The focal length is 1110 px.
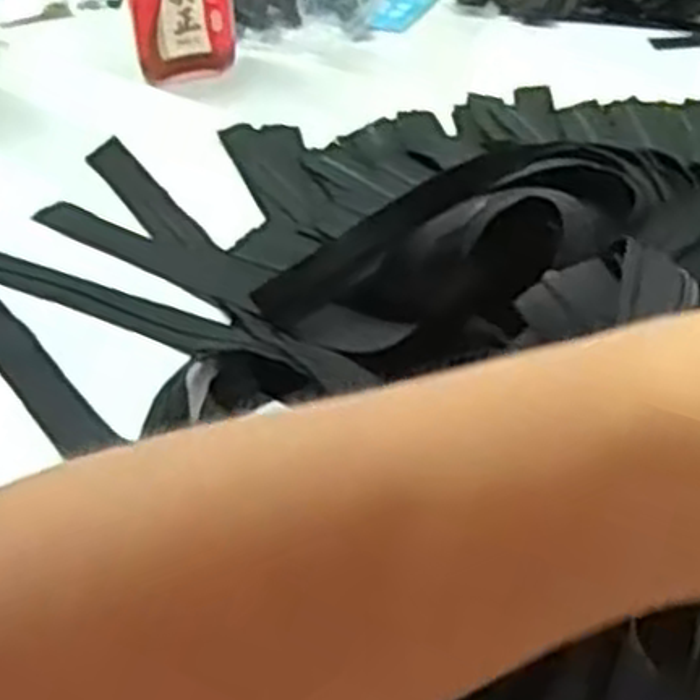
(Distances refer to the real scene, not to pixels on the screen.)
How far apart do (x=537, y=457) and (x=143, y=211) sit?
71.9 centimetres

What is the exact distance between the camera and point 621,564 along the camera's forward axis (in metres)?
0.156

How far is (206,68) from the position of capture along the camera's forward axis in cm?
105.1

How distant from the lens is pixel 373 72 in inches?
41.94

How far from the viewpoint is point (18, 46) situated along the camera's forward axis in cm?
112.8

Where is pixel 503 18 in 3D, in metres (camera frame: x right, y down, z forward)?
(0.157, -0.344, 1.137)

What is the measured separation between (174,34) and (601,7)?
17.26 inches

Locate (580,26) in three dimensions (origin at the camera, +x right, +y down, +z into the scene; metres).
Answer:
(0.228, -0.325, 1.104)

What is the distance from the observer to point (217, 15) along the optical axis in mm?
1019

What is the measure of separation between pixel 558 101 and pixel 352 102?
18.4 cm

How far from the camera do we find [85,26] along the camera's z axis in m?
1.185

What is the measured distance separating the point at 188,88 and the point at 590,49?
388mm

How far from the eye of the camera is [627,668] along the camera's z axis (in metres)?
0.388

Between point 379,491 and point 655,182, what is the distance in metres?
0.342

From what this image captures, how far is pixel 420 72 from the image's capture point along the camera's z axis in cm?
105.2

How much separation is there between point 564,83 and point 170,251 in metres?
0.416

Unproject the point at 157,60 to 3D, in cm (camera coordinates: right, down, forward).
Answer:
(-18.3, -27.7, 102.6)

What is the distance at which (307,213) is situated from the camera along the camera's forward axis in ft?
2.643
